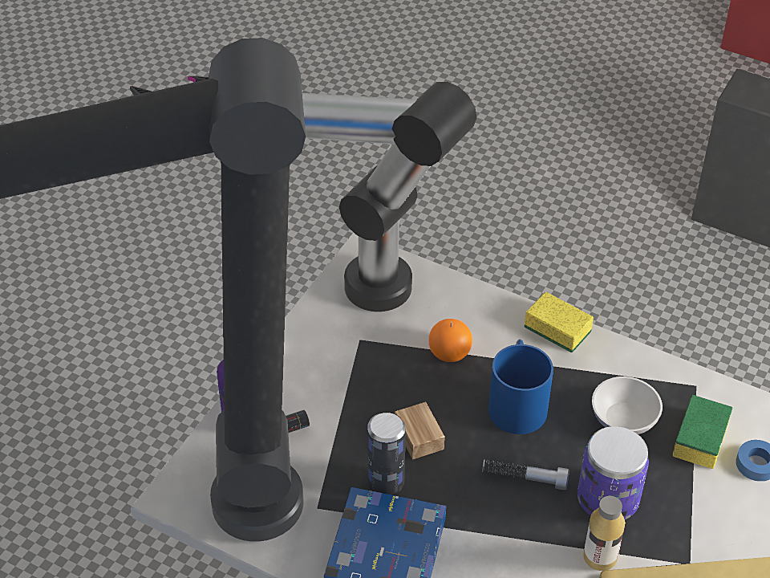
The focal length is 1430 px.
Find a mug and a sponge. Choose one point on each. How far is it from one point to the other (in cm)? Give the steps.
Mug: pixel (516, 402), depth ~ 209.2 cm
Sponge: pixel (702, 431), depth ~ 210.2 cm
Gap in the image plane ~ 27.7 cm
Depth gap = 210.2 - 209.2 = 1.0 cm
Total distance = sqrt(gap in the image plane**2 + depth gap**2) = sqrt(27.7**2 + 1.0**2) = 27.7 cm
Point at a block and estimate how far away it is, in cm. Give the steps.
Pixel: (421, 430)
Opposite edges: (413, 405), (429, 454)
Apparent size = sqrt((429 - 413)**2 + (454 - 405)**2) = 52 px
True size ~ 7.8 cm
Distance from the camera = focal length * true size / apparent size = 1430 * 7.8 / 52 = 214.5 cm
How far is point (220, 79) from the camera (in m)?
1.506
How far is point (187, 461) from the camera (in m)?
2.106
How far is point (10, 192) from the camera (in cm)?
153.7
